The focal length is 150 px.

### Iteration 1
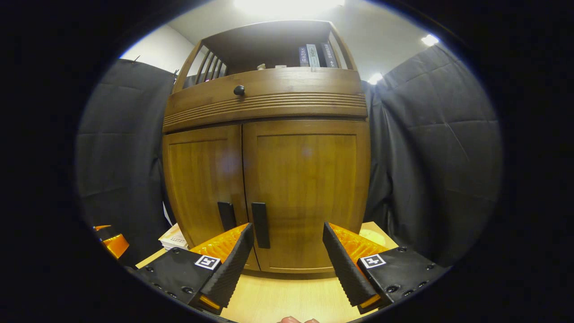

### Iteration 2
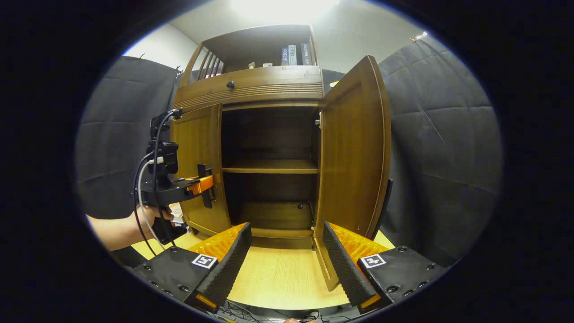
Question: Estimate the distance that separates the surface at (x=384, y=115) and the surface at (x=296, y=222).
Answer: Around 57.5 cm, point to point.

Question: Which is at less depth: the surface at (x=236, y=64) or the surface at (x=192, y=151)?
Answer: The nearer one is the surface at (x=192, y=151).

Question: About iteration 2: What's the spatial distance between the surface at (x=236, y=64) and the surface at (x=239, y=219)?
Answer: I'd say 97.5 cm.

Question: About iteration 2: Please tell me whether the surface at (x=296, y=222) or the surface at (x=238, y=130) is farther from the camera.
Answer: The surface at (x=238, y=130) lies farther out.

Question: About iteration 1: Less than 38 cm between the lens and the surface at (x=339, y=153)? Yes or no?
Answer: yes

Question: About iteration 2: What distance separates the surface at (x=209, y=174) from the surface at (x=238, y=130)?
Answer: ~43.6 cm

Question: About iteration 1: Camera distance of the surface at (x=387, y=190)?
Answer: The camera is 90.1 cm from the surface at (x=387, y=190).

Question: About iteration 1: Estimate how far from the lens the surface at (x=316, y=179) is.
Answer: It's 29.3 cm away.

